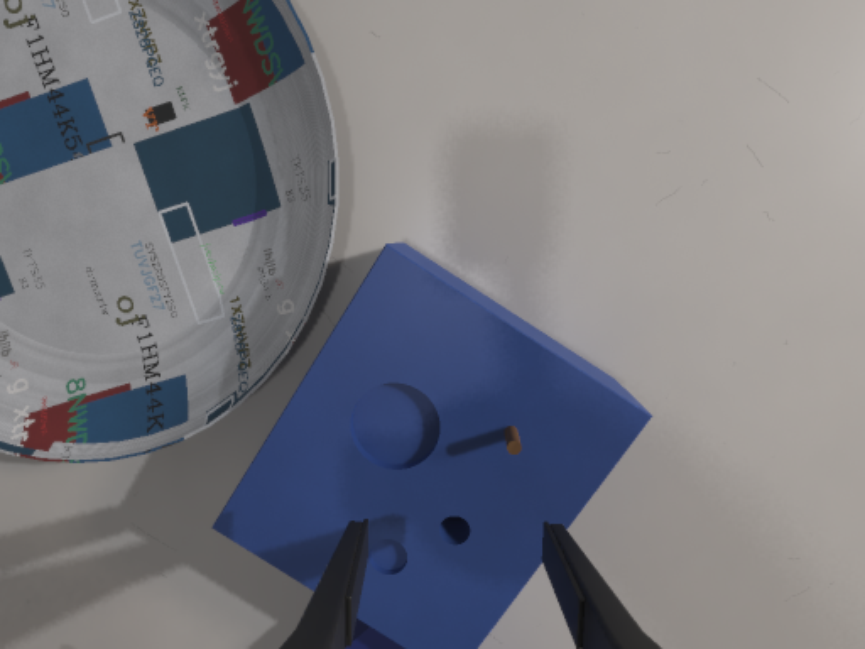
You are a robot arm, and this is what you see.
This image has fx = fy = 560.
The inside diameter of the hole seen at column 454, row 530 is 1.0 cm.
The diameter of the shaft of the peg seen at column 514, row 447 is 0.4 cm.
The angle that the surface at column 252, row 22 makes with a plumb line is 62 deg.
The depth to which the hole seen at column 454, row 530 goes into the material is 1.6 cm.
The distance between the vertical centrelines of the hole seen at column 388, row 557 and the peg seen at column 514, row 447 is 6.1 cm.
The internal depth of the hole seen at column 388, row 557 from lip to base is 0.3 cm.
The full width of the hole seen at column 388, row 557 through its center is 1.3 cm.
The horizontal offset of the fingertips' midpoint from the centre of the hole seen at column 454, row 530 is 1.7 cm.
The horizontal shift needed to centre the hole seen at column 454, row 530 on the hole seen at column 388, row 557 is 2.5 cm.
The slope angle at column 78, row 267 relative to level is 0 deg.
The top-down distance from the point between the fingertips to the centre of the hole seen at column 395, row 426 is 2.8 cm.
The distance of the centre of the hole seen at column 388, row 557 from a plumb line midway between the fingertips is 3.6 cm.
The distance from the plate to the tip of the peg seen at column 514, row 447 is 1.4 cm.
